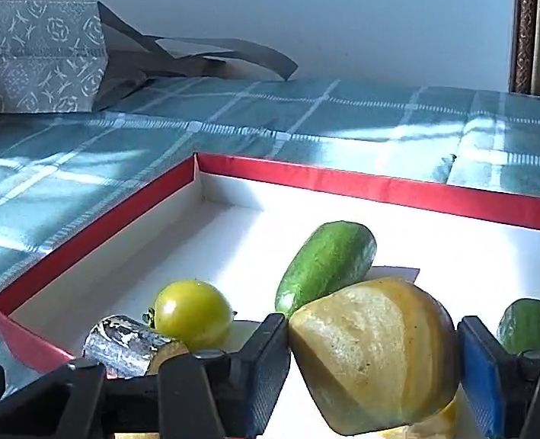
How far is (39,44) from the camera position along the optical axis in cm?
57.4

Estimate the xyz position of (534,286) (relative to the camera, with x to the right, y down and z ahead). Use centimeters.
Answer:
(13.4, 3.6, 26.9)

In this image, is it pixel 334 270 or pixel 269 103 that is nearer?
pixel 334 270

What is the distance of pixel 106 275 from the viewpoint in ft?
1.045

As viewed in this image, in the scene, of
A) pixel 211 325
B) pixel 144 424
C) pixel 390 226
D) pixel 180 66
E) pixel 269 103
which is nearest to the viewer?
pixel 144 424

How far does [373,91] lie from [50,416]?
540 mm

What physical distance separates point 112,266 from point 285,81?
1.214ft

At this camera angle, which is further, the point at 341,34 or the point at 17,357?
the point at 341,34

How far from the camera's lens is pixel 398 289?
0.131 meters

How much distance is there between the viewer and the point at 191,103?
586 millimetres

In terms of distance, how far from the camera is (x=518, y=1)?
558 millimetres

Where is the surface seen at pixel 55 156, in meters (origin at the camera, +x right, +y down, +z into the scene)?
(-0.195, -0.054, 0.489)

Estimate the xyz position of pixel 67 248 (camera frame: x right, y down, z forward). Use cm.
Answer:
(-11.0, 1.6, 29.6)

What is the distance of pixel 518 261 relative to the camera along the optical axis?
28.6 centimetres

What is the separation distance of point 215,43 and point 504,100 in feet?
1.050

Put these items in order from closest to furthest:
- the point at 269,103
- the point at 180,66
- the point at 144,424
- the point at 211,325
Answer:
the point at 144,424 → the point at 211,325 → the point at 269,103 → the point at 180,66

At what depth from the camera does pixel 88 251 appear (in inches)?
12.11

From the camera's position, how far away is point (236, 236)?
13.53 inches

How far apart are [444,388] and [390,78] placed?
2.111ft

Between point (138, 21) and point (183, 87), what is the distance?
0.902 ft

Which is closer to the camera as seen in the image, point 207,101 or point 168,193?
point 168,193

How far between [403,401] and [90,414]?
70 mm

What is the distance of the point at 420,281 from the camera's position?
287 mm
